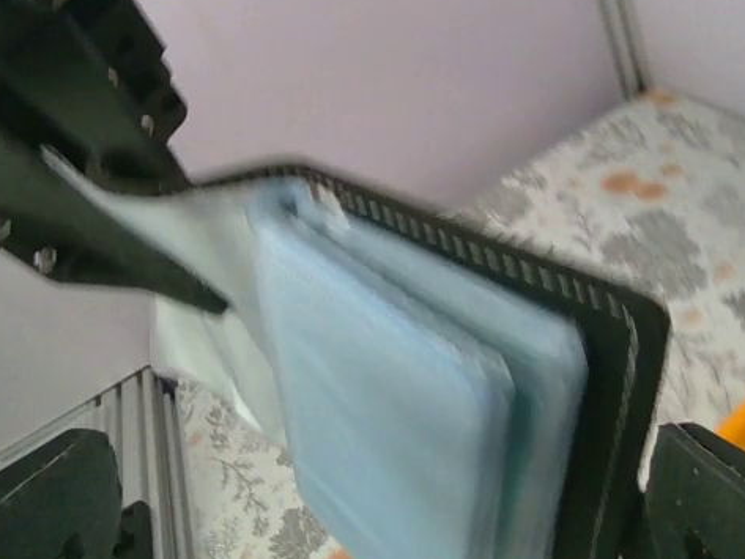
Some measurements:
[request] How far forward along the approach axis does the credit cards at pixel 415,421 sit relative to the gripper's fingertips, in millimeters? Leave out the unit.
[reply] 15
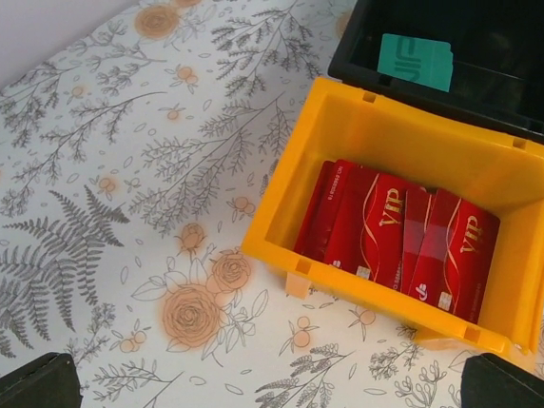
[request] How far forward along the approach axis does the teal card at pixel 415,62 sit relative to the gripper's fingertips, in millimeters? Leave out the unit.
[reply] 277
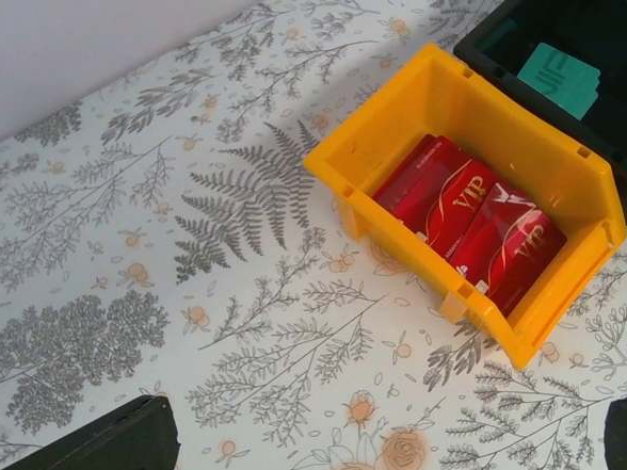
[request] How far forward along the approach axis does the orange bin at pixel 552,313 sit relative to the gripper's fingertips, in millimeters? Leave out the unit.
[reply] 177
